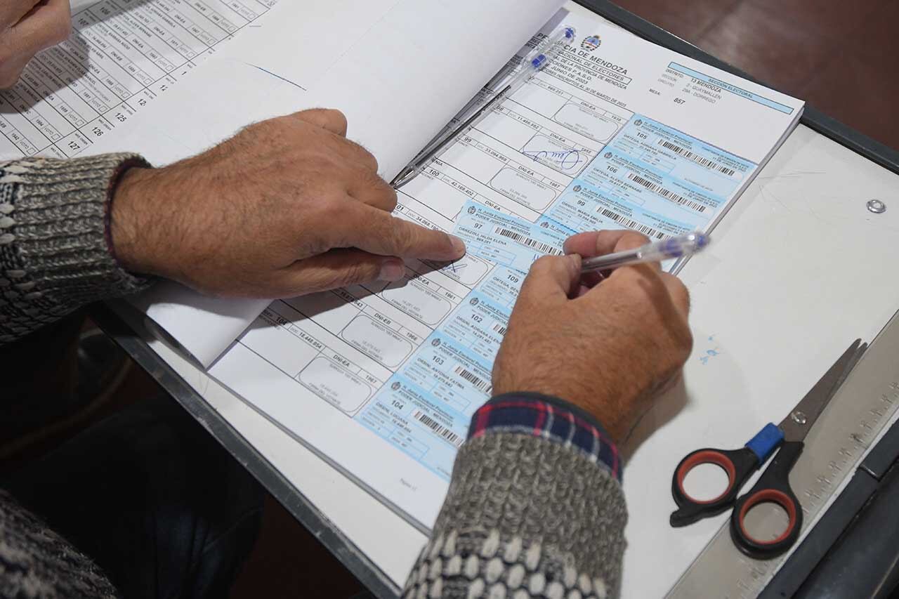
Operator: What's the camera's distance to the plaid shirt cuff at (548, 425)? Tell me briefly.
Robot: The estimated depth of the plaid shirt cuff at (548, 425) from the camera is 42.2 centimeters.
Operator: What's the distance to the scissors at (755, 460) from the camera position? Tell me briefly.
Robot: From where the picture was taken, the scissors at (755, 460) is about 45.7 centimeters away.
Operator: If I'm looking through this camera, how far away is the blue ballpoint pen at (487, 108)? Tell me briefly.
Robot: Measured from the camera, the blue ballpoint pen at (487, 108) is 58.8 centimeters away.
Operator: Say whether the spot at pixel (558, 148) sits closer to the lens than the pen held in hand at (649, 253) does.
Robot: No.
